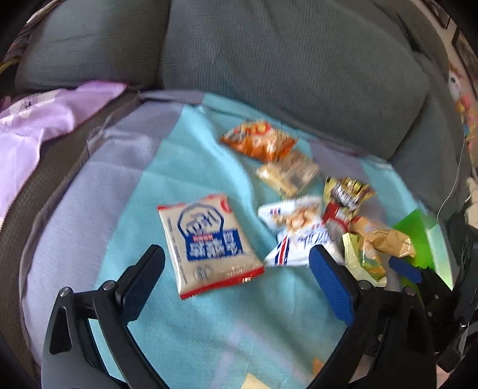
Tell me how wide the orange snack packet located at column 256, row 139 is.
It's about 7.5 centimetres across.

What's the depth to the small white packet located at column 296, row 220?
It's roughly 15.7 centimetres from the lens.

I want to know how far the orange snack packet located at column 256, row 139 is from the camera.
Close to 23.5 centimetres.

